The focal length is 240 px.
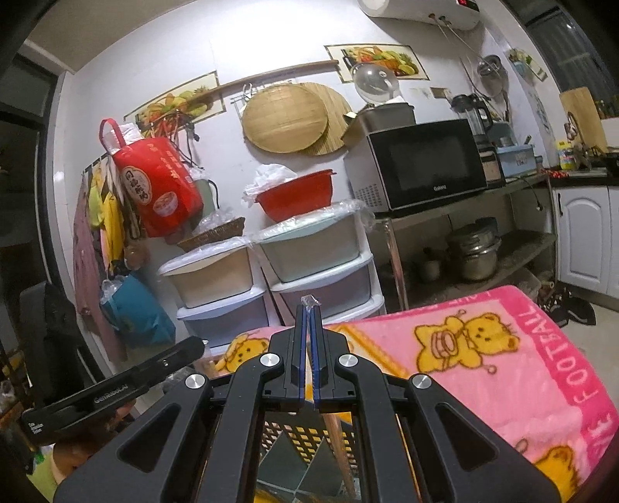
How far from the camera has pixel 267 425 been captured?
0.710ft

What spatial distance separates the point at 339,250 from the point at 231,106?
0.871 metres

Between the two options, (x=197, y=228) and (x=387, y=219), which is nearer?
(x=387, y=219)

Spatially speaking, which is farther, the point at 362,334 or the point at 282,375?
the point at 362,334

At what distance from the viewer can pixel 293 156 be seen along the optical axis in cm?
100.7

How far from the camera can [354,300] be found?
78.4 cm

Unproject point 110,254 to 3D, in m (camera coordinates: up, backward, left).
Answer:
(0.001, -0.838, 0.934)

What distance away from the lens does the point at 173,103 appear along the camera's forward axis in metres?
0.906

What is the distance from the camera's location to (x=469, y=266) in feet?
2.610

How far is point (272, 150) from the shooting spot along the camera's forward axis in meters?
0.959

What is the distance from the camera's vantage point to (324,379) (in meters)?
0.075

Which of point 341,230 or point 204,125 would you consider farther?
point 204,125

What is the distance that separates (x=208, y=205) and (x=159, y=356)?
3.059 feet

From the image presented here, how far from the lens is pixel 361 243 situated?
0.759 m

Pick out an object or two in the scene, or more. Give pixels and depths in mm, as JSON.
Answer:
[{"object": "black microwave", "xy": [426, 163], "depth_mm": 662}, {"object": "black perforated plastic utensil basket", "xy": [298, 437], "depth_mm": 202}]

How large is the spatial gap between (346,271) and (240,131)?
79.8cm

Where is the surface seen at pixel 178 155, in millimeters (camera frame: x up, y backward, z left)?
(440, -880, 572)

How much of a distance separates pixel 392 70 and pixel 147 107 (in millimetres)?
1391
